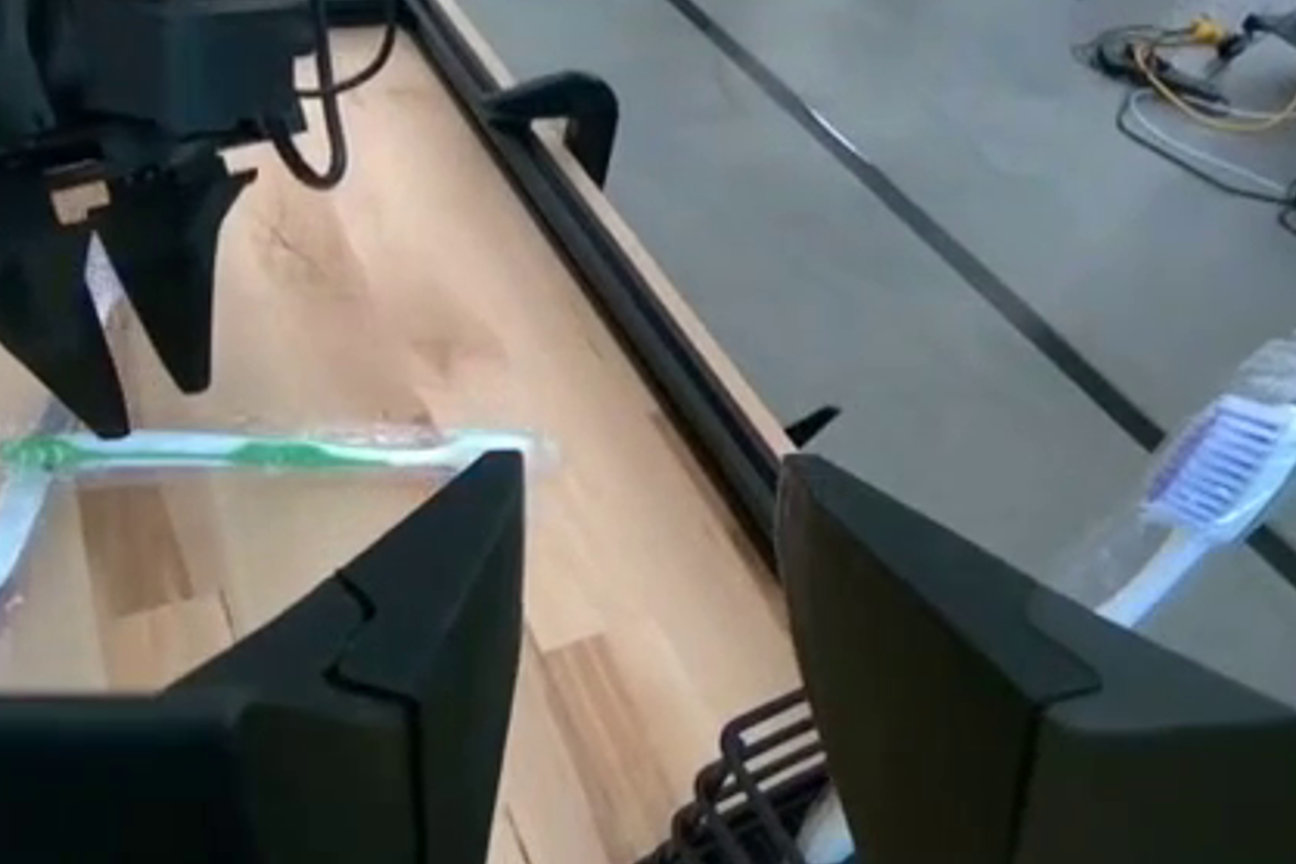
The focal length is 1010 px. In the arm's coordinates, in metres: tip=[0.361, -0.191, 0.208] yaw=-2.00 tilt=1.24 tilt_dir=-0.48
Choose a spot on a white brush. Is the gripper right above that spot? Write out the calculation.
White brush: pixel (1194, 505)
Where the gripper would land: below the image
Gap right in the image ≈ 0.117 m
Gap up in the image ≈ 0.050 m
Image right, in the arm's axes = (cos(yaw), sin(yaw)) = (cos(-2.00), sin(-2.00)) = (-0.416, -0.909)
Image up, in the arm's axes = (-sin(yaw), cos(yaw)) = (0.909, -0.416)
Move = gap right × image right + gap up × image up = 0.117 × (-0.416, -0.909) + 0.050 × (0.909, -0.416) = (-0.003, -0.127) m
New position = tip + move = (0.361, -0.191) + (-0.003, -0.127) = (0.358, -0.318) m
Distance to move = √((-0.003)² + (-0.127)²) = 0.127 m
Lined up (within 0.02 m)? 0.127 ≥ 0.02, so no
